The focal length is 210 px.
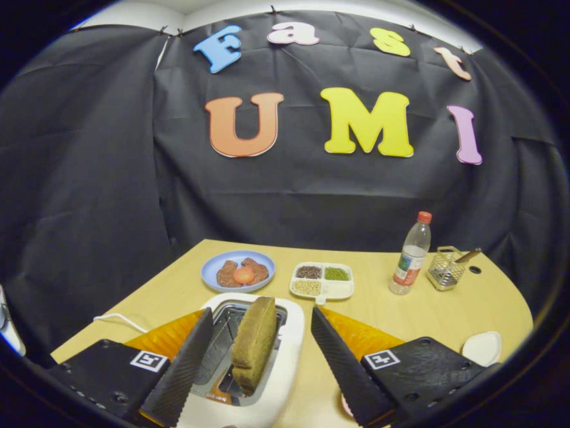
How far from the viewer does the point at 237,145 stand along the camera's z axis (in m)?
0.743

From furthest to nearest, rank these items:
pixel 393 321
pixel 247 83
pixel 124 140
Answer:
pixel 247 83 > pixel 124 140 > pixel 393 321

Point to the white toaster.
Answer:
(272,396)

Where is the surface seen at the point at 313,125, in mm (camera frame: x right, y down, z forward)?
(110, -375, 696)

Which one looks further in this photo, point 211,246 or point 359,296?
point 211,246

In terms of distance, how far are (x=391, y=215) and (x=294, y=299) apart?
0.542 meters

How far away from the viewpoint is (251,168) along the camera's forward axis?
760mm

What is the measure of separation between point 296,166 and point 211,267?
0.492 metres

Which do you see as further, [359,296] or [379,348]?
[359,296]

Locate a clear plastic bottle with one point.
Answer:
(411, 254)

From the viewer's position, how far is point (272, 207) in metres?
0.789

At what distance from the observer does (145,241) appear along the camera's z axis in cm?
71.1

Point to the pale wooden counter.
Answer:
[429, 312]

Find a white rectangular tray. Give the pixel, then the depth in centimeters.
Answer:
(322, 281), 50.0 centimeters

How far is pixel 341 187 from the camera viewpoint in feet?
2.444

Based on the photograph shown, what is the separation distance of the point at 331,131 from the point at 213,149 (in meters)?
0.462

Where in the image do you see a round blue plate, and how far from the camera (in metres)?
[238,270], 0.518 metres

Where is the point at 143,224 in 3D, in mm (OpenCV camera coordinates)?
(-576, 48, 704)

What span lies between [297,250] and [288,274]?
15.9 centimetres

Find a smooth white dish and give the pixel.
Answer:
(482, 348)

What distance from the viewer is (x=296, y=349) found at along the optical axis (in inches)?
5.80

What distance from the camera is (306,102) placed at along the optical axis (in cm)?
67.2

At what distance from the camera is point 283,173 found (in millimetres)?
754
